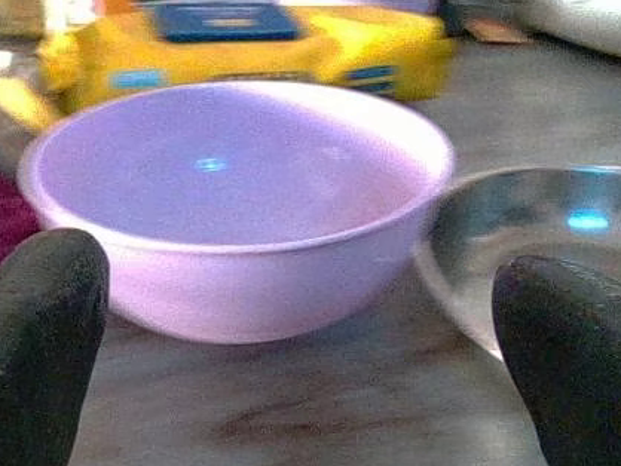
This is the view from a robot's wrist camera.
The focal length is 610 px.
How far back from the lens is the surface at 433,46? Tell me briefly.
Looks like 15.1 inches.
Tell which is farther away: the surface at 434,275 or the surface at 441,39. Answer in a sentence.
The surface at 441,39 is further.
What's the distance to the surface at 63,215 from the camera position? Tell me briefly.
6.3 inches or so.
Straight-line distance, the surface at 441,39 to the surface at 433,46? Answer in a sentence.
That's roughly 0.4 inches.
Using depth, how far is the surface at 266,187 from the surface at 468,438? Answer in a sentence.
They're about 4.9 inches apart.
